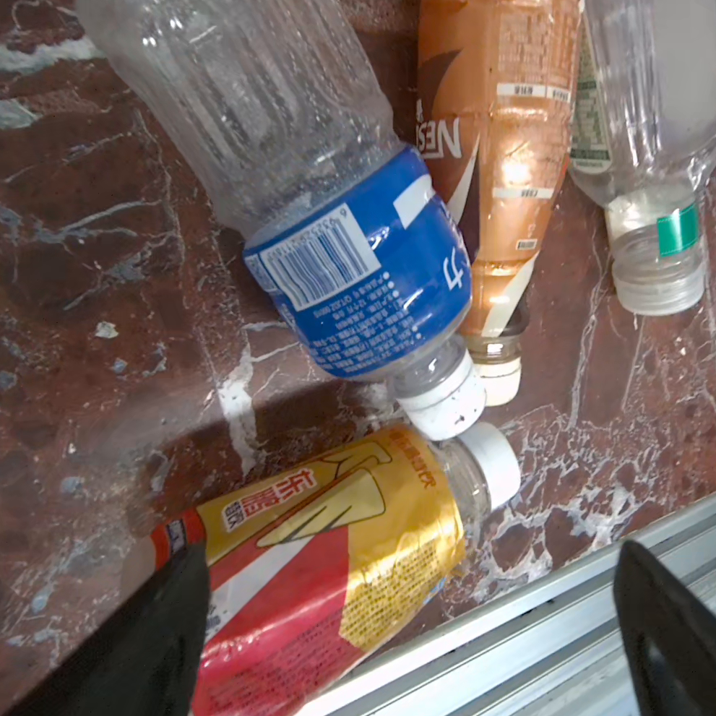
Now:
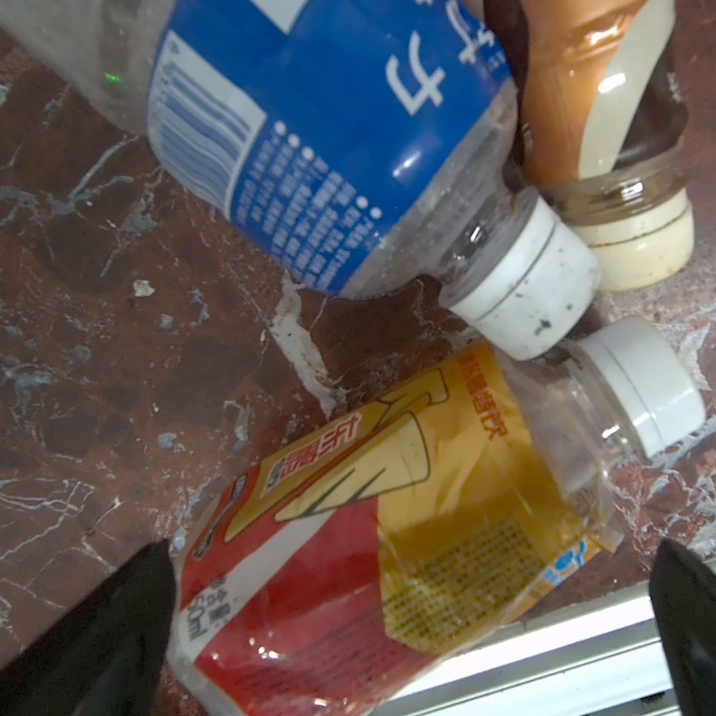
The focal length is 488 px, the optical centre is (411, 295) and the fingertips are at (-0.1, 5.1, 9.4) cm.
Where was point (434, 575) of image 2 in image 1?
[381, 583]
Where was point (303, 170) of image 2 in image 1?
[389, 301]
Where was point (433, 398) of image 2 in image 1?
[379, 459]
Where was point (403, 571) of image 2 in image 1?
[363, 580]
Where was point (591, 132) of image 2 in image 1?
[492, 314]
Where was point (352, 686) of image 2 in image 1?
[304, 682]
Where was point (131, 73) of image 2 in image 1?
[288, 205]
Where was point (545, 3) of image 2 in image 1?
[490, 245]
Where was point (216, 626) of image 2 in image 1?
[209, 634]
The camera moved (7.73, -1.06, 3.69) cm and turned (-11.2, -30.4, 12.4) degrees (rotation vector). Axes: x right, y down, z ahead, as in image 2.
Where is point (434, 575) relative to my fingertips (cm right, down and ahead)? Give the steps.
In image 1: (381, 583)
Lens distortion: small
With the camera's turn undone = (381, 583) rotated by (11.2, 30.4, -12.4) degrees = (706, 467)
Shift in x = 706 - 434 = 272 px
Pixels from centre = 706 - 411 = 295 px
Depth = (focal length * move right - pixels from centre * move ahead) / shift = (488 * 7.73 - 295 * 3.69) / 272 = (3772.24 - 1088.55) / 272 = 2683.69 / 272 = 9.9 cm
Right of the camera: about 0.5 cm
Down from the camera: about 5.3 cm
Offset = (right, down, depth) - fingertips = (0.5, 5.3, 9.9) - (-0.1, 5.1, 9.4) = (0.6, 0.2, 0.5) cm
If I closed now, would that point be between the fingertips? yes
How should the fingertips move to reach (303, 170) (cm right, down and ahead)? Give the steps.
In image 1: (389, 301)
Lens distortion: small
With the camera's turn undone = (389, 301) rotated by (11.2, 30.4, -12.4) degrees = (660, 171)
Shift in x = 660 - 303 = 357 px
Pixels from centre = 660 - 411 = 249 px
Depth = (focal length * move right - pixels from centre * move ahead) / shift = (488 * 7.73 - 249 * 3.69) / 357 = (3772.24 - 918.81) / 357 = 2853.43 / 357 = 8.0 cm
Right of the camera = (x - centre x) * depth / focal length = (303 - 411) * 8.0 / 488 = -1.8 cm
Down from the camera = (y - centre y) * depth / focal length = (170 - 295) * 8.0 / 488 = -2.0 cm
Offset = (right, down, depth) - fingertips = (-1.8, -2.0, 8.0) - (-0.1, 5.1, 9.4) = (-1.7, -7.1, -1.4) cm
If I closed now, would that point be between the fingertips? no
